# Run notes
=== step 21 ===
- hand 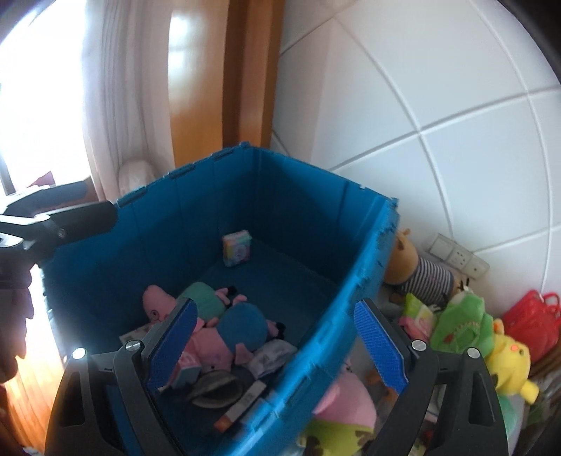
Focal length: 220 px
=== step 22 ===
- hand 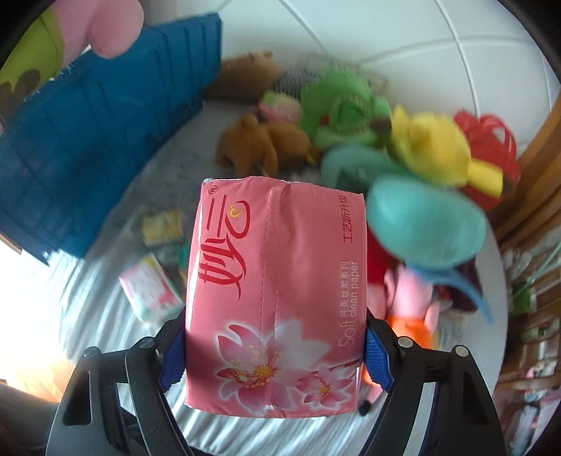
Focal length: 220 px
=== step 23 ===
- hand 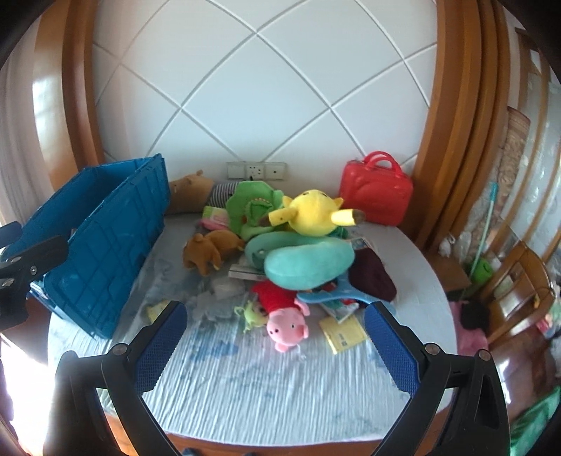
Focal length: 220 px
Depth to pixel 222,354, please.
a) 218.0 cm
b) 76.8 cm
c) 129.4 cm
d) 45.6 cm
d
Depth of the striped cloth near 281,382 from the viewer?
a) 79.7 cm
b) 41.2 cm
b
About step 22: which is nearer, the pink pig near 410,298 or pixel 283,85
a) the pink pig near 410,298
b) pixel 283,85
a
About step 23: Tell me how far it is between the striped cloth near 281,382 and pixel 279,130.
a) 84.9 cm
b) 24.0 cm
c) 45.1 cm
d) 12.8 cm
a
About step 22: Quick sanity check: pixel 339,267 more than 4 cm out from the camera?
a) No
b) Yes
b
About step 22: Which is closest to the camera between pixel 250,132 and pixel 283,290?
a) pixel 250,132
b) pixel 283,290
b
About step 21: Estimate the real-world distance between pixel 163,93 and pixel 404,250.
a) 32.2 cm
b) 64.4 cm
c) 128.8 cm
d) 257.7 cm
c
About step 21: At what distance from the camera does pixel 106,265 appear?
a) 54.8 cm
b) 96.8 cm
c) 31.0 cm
c
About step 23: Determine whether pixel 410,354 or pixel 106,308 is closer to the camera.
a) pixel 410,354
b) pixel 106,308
a
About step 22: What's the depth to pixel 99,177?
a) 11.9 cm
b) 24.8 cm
b
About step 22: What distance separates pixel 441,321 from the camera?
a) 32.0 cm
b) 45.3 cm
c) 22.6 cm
a
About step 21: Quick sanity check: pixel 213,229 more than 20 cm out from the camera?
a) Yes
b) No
a
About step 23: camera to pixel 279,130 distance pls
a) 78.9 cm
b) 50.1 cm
a
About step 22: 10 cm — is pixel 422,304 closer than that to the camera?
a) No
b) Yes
a
